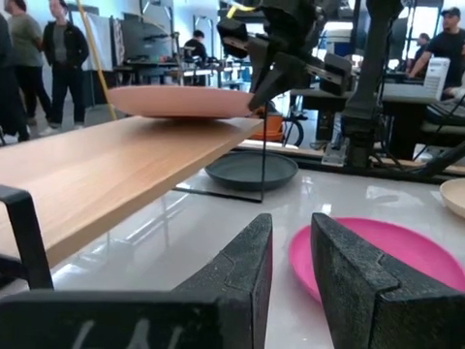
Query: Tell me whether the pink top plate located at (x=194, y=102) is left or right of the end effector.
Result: left
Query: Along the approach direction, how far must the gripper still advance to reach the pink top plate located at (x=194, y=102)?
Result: 292 millimeters
